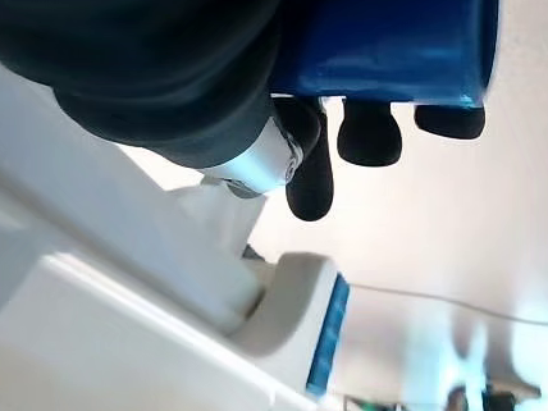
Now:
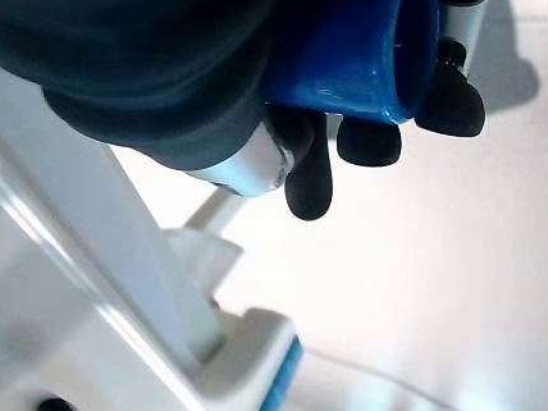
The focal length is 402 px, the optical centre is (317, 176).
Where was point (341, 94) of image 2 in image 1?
on the gripper
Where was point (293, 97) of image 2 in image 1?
on the gripper
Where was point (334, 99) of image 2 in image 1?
on the gripper
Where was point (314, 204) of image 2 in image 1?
on the gripper
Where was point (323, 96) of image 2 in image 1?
on the gripper
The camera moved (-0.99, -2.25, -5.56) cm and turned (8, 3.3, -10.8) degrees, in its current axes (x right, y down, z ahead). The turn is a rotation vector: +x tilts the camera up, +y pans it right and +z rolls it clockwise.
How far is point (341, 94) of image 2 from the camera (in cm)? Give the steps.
Match in image 1: it moves with the camera, so can't triangulate
Depth by eye ≈ 8.7 cm
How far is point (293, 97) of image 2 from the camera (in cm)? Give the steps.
Match in image 1: it moves with the camera, so can't triangulate
Depth by eye ≈ 9.3 cm
